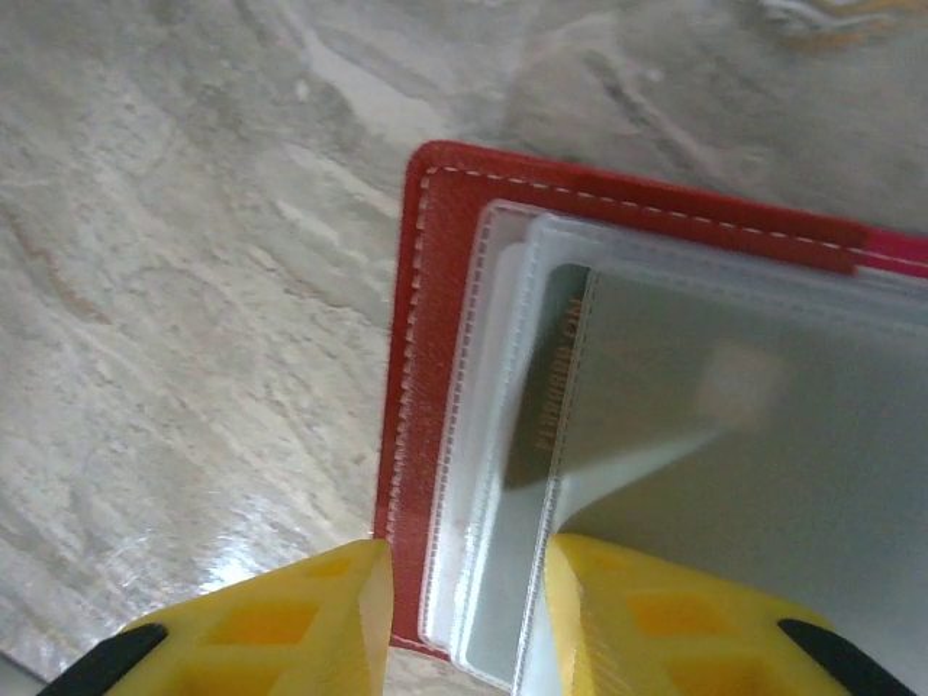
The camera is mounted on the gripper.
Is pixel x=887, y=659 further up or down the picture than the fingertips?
In the picture, pixel x=887, y=659 appears further down.

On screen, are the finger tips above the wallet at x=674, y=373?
No.

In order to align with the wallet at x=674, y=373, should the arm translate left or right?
Right, I think.

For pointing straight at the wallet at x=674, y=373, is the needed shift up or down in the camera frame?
Shift up, then it points at the wallet at x=674, y=373.

